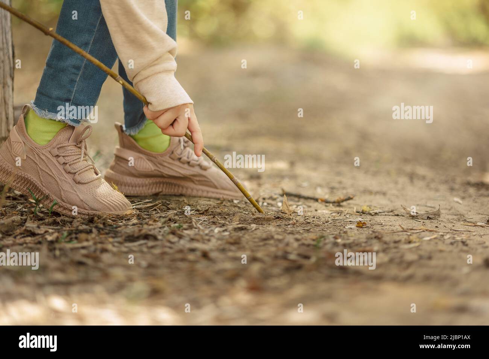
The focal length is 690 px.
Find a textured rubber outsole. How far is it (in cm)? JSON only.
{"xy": [161, 187], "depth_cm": 121.3}
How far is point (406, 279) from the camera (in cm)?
82.5
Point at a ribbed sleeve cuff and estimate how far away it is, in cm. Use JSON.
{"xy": [163, 91], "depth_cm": 96.3}
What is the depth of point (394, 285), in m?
0.815
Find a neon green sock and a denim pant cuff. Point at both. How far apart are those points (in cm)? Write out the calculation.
Neon green sock: at (41, 128), depth ≈ 103.8 cm
Denim pant cuff: at (55, 116), depth ≈ 102.2 cm
Difference across the image ≈ 3.0 cm
Depth difference = 103.8 - 102.2 = 1.6 cm
Straight-line distance = √(difference across the image² + depth difference²) = √(3.0² + 1.6²) = 3.4 cm
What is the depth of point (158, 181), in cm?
121.0
